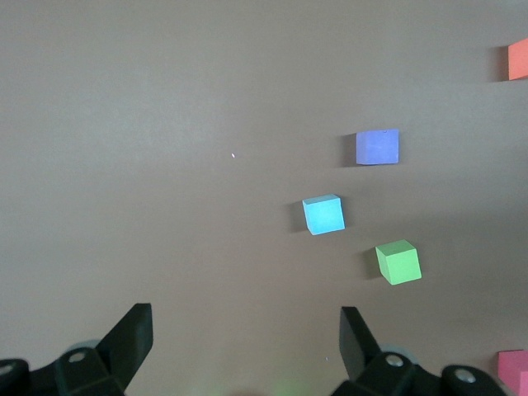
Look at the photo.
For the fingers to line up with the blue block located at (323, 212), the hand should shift 11.3 centimeters to the right.
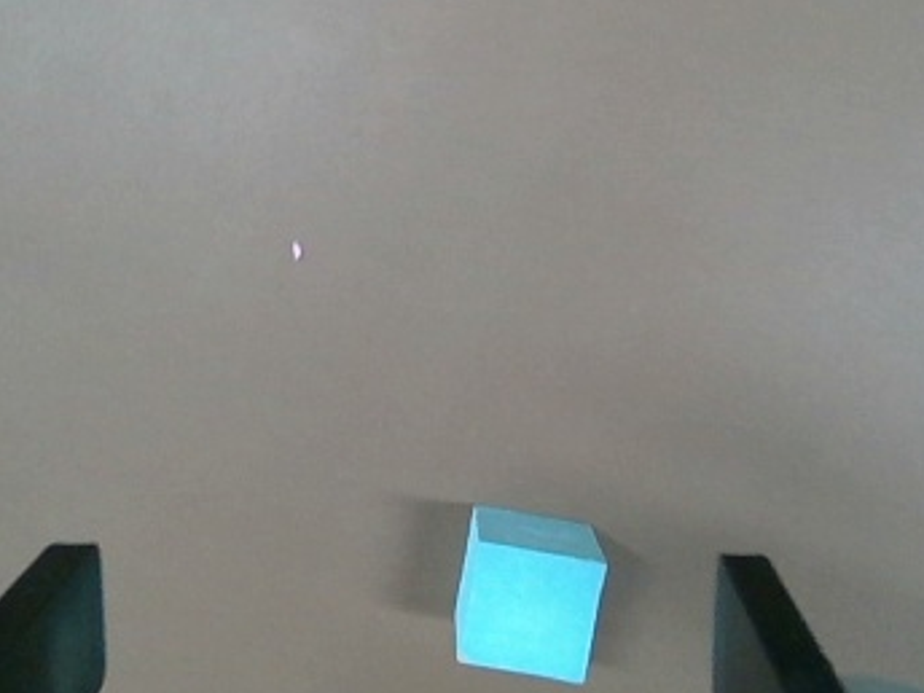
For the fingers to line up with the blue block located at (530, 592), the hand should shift 3.5 centimeters to the right.
